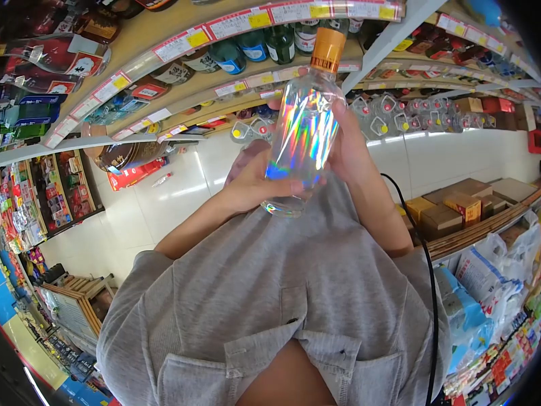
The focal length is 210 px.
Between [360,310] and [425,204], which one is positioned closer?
[360,310]

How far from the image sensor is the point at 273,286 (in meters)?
0.207

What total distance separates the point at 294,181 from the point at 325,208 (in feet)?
0.393

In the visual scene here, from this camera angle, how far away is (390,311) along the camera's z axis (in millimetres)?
177

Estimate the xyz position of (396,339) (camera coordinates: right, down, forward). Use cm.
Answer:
(13.4, 13.6, 15.0)

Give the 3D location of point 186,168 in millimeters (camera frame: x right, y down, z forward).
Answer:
(-677, -283, 1583)

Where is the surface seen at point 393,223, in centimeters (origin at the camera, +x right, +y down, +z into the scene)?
(20.9, 3.3, 30.7)

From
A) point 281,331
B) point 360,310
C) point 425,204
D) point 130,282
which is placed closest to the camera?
point 281,331

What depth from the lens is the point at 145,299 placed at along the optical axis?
0.177 metres

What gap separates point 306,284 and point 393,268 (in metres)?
0.132

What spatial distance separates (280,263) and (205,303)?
0.327 feet

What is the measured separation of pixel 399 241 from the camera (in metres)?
0.315

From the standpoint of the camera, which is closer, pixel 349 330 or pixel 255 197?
pixel 349 330

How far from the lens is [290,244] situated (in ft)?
0.919

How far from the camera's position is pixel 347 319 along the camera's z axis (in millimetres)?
174

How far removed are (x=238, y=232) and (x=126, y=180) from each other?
1522mm

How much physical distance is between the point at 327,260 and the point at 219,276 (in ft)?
0.411

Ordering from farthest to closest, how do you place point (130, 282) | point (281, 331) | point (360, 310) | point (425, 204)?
point (425, 204), point (130, 282), point (360, 310), point (281, 331)

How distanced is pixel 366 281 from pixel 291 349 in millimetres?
114

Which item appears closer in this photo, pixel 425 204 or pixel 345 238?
pixel 345 238

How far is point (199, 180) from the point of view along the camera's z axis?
168.8cm

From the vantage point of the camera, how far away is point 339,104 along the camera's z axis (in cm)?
19.4

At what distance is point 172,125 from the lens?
0.849m
